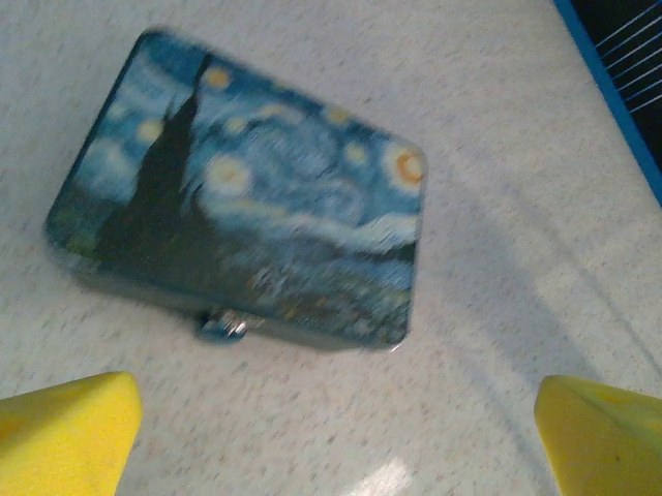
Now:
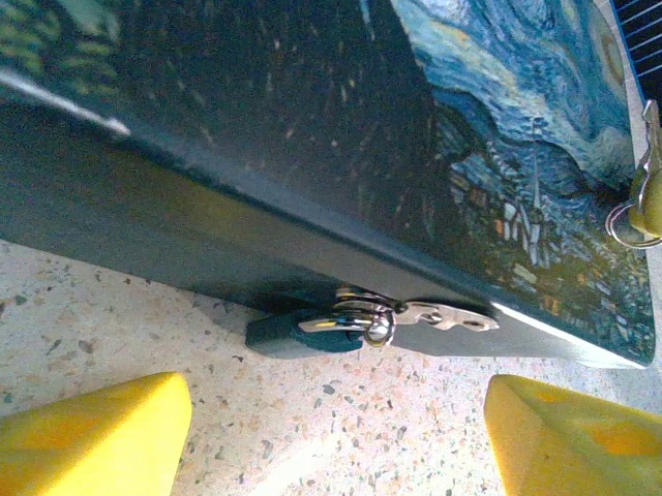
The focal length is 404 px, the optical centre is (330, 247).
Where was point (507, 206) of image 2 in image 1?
[261, 269]
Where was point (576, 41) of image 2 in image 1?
[359, 172]
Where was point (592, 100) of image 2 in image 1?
[371, 202]
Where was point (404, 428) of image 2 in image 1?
[297, 394]
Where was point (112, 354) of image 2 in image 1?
[126, 338]
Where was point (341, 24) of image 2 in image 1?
[173, 216]
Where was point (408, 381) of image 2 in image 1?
[302, 367]
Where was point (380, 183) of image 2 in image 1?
[184, 269]
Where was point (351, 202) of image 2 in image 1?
[169, 276]
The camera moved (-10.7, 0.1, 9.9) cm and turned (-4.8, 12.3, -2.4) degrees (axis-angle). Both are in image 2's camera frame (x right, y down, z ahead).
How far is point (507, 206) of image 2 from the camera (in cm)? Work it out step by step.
In image 1: (261, 269)
Lens distortion: small
With the camera's turn undone = (261, 269) rotated by (4.8, -12.3, 2.4) degrees = (167, 230)
Parallax in x = 167 - 507 = -340 px
Pixels from centre = 167 - 330 = -163 px
Depth = (focal length * move right - pixels from centre * move ahead) / parallax = (404 * (-10.7) - (-163) * 9.9) / (-340) = (-4322.8 - (-1613.7)) / (-340) = -2709.1 / (-340) = 8.0 cm
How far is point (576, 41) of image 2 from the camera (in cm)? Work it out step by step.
In image 1: (359, 172)
Lens distortion: small
With the camera's turn undone = (359, 172) rotated by (4.8, -12.3, 2.4) degrees = (275, 135)
Parallax in x = 275 - 576 = -301 px
Pixels from centre = 275 - 330 = -55 px
Depth = (focal length * move right - pixels from centre * move ahead) / parallax = (404 * (-10.7) - (-55) * 9.9) / (-301) = (-4322.8 - (-544.5)) / (-301) = -3778.3 / (-301) = 12.6 cm
